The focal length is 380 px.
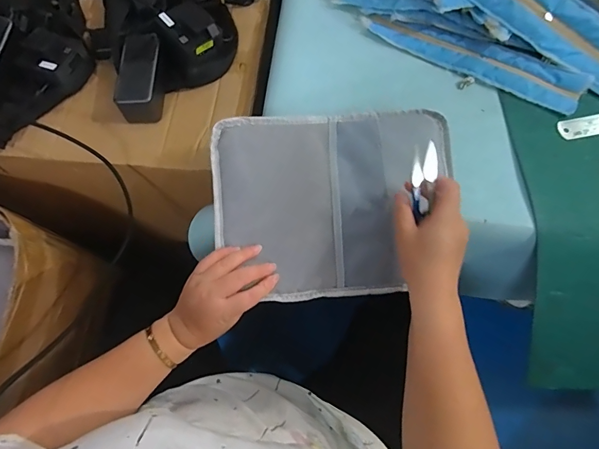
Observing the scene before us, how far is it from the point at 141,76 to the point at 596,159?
25.32 inches

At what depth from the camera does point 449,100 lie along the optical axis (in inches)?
21.45

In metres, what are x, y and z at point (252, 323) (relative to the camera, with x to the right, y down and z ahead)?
(-0.134, 0.280, 1.080)

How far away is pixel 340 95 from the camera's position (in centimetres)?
53.0

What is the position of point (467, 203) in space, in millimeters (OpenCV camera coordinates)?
(215, -27, 490)

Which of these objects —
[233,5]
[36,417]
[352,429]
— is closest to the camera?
[36,417]

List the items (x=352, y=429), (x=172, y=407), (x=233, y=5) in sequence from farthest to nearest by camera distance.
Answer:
1. (x=233, y=5)
2. (x=352, y=429)
3. (x=172, y=407)

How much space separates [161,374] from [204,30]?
1.593 feet

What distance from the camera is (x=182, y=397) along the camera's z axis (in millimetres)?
479

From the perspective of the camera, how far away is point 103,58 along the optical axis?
63.8 centimetres

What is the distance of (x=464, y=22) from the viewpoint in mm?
569

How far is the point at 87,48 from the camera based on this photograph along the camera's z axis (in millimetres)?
615

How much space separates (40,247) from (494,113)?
0.68 metres

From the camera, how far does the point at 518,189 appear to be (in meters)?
0.50

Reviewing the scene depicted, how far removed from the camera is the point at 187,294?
1.452 feet

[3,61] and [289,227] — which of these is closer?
[289,227]

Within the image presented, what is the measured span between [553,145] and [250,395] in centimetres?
52.3

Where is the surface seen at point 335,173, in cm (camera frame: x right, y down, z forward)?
(4.4, -6.2, 46.3)

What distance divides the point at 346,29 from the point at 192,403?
0.56m

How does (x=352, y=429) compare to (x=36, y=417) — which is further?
(x=352, y=429)

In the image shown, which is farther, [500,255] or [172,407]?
[500,255]

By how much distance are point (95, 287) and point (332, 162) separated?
0.51m

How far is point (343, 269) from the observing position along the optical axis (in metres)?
0.46
